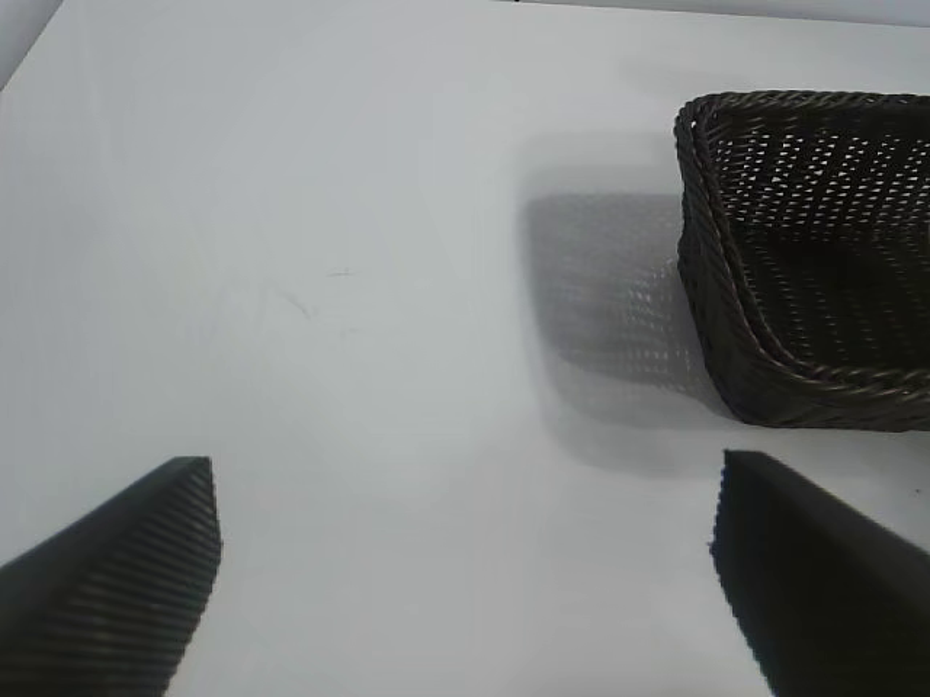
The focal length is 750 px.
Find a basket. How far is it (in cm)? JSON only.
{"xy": [805, 246], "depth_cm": 48.9}
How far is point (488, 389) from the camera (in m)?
0.41
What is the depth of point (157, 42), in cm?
57.9
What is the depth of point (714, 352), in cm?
41.0
